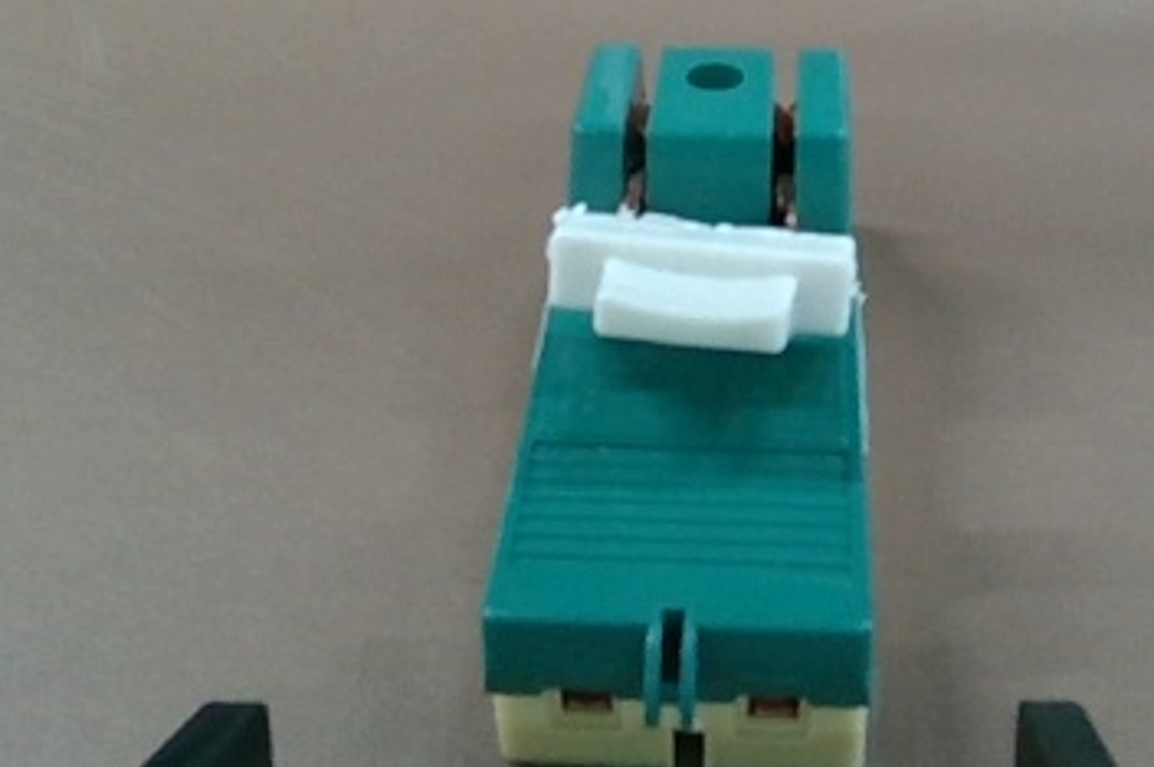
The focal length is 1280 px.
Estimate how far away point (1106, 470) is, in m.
0.194
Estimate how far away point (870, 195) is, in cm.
25.6
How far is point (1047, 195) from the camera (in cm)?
25.6
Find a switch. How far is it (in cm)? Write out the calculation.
Pixel: (683, 483)
Opposite edges: (527, 407), (868, 414)
Size in pixels = √((868 − 527)² + (414 − 407)²) = 341 px
True size ≈ 4.3 cm
Distance = focal length × true size ÷ size in pixels = 1280 × 4.3 ÷ 341 = 16.1 cm
